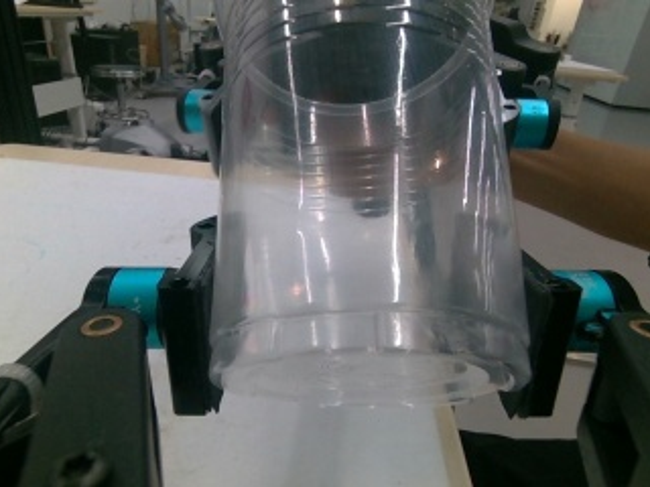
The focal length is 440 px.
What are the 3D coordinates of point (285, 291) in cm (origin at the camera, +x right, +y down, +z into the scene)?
(-0.7, 0.8, 7.4)

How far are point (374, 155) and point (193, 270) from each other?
42 millimetres

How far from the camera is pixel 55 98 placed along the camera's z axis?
2.134 meters

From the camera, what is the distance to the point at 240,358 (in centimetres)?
7.4

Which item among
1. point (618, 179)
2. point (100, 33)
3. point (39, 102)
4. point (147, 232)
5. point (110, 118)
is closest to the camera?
point (618, 179)

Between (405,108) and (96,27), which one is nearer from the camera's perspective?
(405,108)

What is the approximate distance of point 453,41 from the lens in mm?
84

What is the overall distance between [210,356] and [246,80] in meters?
0.056

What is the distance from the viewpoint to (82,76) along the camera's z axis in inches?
109.08

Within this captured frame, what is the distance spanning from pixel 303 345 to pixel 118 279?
0.044 m

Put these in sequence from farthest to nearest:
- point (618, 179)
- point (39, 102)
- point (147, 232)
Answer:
point (39, 102) > point (147, 232) > point (618, 179)

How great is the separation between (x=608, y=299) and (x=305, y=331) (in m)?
0.059

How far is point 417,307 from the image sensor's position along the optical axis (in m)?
0.071

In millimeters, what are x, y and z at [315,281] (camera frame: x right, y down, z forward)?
(-2, 6, 73)

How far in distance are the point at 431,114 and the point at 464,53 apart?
0.016 meters

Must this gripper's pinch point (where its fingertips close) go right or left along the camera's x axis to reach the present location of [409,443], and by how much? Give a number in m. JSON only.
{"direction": "right", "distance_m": 0.039}

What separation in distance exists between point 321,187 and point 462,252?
26mm

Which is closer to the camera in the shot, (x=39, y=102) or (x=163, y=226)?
(x=163, y=226)

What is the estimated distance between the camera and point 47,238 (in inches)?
15.03

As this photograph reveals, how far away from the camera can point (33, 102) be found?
3.842 feet

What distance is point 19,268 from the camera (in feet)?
1.103

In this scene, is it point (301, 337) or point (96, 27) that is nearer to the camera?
point (301, 337)

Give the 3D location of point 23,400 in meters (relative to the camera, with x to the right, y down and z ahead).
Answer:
(-0.046, 0.024, 0.065)

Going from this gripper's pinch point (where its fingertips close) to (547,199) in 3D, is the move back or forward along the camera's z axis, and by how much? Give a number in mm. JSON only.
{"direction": "forward", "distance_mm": 195}

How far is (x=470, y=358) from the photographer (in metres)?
0.072

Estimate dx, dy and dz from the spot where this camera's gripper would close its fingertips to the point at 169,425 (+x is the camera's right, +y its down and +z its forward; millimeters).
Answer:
(-87, 88, 113)

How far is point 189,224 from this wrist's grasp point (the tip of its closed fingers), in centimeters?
35.2
